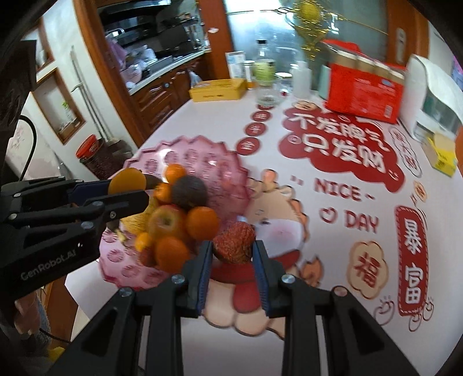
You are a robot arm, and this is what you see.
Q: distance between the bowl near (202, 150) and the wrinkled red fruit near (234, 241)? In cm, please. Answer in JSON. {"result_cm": 22.2}
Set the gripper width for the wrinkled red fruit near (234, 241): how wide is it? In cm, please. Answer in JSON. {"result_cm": 2.6}
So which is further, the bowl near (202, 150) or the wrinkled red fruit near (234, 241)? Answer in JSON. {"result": "bowl"}
